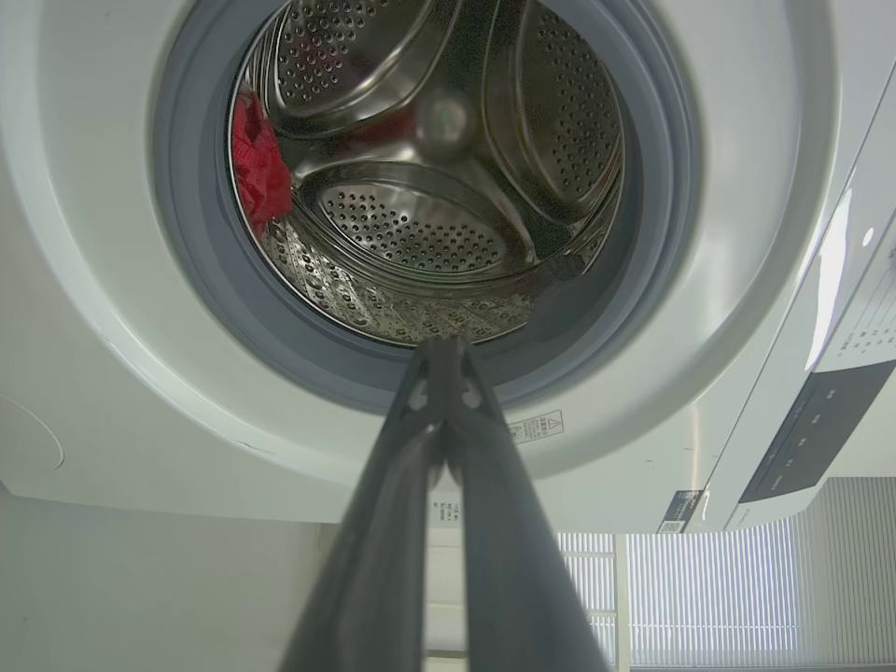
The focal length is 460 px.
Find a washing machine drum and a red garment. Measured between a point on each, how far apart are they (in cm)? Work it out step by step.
Washing machine drum: at (486, 220), depth ≈ 70.8 cm
Red garment: at (262, 174), depth ≈ 44.5 cm
Offset in the image plane ≈ 23.7 cm
Depth offset = 70.8 − 44.5 = 26.3 cm
Straight-line distance = √(offset in the image plane² + depth offset²) = √(23.7² + 26.3²) = 35.4 cm
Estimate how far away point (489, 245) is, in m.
0.735
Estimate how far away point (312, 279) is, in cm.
64.7
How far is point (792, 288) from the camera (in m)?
0.300
